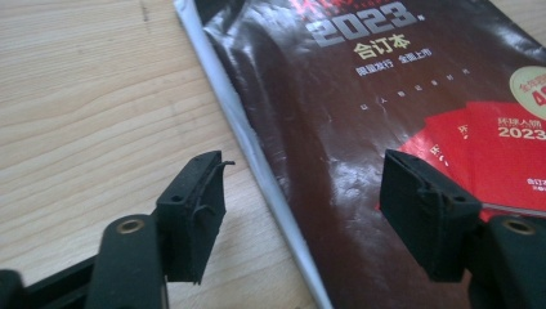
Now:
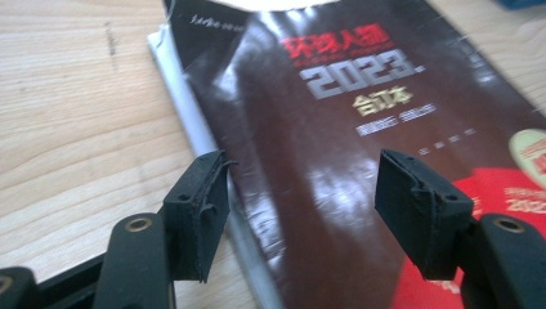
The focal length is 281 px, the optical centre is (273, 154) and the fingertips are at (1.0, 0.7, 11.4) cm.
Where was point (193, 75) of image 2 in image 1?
[212, 32]
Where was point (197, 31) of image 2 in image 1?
out of view
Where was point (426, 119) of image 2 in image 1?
[424, 60]
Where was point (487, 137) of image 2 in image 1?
[484, 74]
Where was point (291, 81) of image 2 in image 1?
[297, 33]
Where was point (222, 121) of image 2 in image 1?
[238, 69]
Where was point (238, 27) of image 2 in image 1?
out of view
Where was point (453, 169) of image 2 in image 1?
[446, 102]
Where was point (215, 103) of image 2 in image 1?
[232, 54]
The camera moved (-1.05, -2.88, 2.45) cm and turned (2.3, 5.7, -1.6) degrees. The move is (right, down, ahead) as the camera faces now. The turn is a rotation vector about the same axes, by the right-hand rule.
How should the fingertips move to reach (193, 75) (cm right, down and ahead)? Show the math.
Match in image 1: (212, 32)
Lens distortion: small
Without the rotation = (212, 32) rotated by (-2.3, -5.7, 1.6) degrees = (187, 40)
Shift in y = 40 - 75 = -35 px
Pixels from centre = 40 - 154 = -114 px
Depth = (focal length × move down - pixels from centre × move ahead) / shift = (281 × (-2.88) - (-114) × 2.45) / (-35) = (-809.28 - (-279.3)) / (-35) = -529.98 / (-35) = 15.1 cm
Right of the camera = (x - centre x) × depth / focal length = (193 - 273) × 15.1 / 281 = -4.3 cm
Down from the camera = (y - centre y) × depth / focal length = (75 - 154) × 15.1 / 281 = -4.2 cm
Offset = (right, down, depth) - fingertips = (-4.3, -4.2, 15.1) - (1.0, 0.7, 11.4) = (-5.3, -4.9, 3.7) cm
Would closing now pinch that exact spot? no
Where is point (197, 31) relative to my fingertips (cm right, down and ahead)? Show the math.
Match in image 1: out of view, so can't triangulate
Estimated depth ≈ 15.4 cm
Right of the camera = (x - centre x) × depth / focal length = (197 - 273) × 15.4 / 281 = -4.2 cm
Down from the camera = (y - centre y) × depth / focal length = (31 - 154) × 15.4 / 281 = -6.7 cm
Offset = (right, down, depth) - fingertips = (-4.2, -6.7, 15.4) - (1.0, 0.7, 11.4) = (-5.2, -7.4, 4.0) cm
Would closing now pinch that exact spot? no
